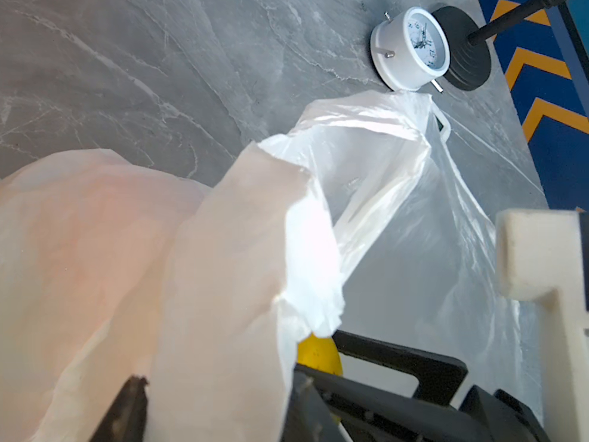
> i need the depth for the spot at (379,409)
146mm.
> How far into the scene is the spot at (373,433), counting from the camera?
148mm.
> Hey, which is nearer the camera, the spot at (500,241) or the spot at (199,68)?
The spot at (500,241).
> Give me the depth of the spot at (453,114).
561mm.
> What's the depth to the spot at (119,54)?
302mm.
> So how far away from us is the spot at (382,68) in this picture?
474mm.
